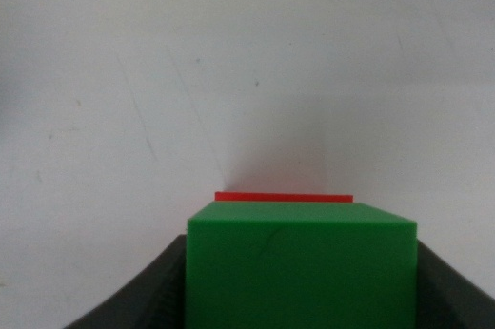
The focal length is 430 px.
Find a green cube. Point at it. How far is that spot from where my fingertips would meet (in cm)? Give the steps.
Where the fingertips would meet: pixel (287, 276), depth ≈ 11.9 cm
Green cube: pixel (302, 265), depth ≈ 8.8 cm
Ahead = object depth − fingertip depth = 8.8 − 11.9 = -3.1 cm
Right of the fingertips ≈ 0.1 cm
Down from the fingertips ≈ -1.0 cm
Straight-line distance = √(ahead² + right² + down²) = √((-3.1)² + 0.1² + (-1.0)²) = 3.3 cm
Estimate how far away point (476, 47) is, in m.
0.216
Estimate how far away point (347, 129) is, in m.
0.205
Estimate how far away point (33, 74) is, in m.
0.195
